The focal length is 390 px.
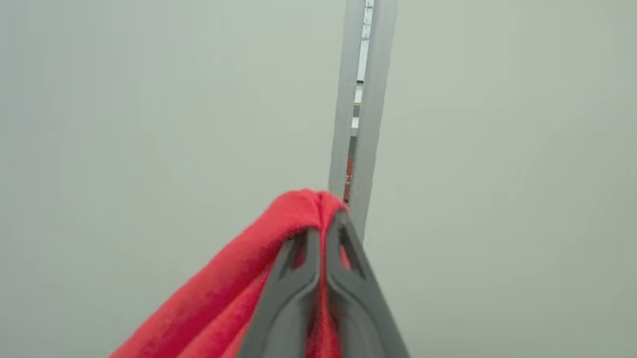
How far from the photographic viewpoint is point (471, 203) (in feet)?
2.432

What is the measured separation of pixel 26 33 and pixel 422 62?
0.589 m

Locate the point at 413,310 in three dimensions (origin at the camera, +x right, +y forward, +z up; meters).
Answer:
(0.194, 0.769, -0.269)

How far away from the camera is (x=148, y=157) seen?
590mm

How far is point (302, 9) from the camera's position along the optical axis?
0.593m

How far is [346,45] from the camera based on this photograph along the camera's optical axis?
2.040 feet

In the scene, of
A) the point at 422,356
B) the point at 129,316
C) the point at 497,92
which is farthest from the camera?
the point at 422,356

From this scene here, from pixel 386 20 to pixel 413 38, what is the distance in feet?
0.183

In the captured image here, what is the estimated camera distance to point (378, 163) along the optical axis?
678 millimetres

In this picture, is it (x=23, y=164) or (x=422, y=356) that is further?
(x=422, y=356)

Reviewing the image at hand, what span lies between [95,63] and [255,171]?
0.917ft

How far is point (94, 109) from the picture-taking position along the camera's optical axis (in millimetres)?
556

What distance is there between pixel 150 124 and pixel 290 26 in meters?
0.260

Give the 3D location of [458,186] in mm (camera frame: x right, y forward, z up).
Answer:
(263, 726, -15)

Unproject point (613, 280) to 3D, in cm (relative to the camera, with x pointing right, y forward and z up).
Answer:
(69.2, 88.3, -23.8)

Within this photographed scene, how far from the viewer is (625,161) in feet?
2.648

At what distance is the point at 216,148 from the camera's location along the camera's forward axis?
611 mm

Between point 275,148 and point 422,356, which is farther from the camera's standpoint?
point 422,356

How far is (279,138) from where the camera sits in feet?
2.071

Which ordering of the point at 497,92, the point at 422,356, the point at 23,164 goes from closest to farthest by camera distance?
1. the point at 23,164
2. the point at 497,92
3. the point at 422,356

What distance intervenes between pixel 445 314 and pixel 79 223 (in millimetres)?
708

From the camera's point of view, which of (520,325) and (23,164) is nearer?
(23,164)

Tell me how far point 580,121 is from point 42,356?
1078mm
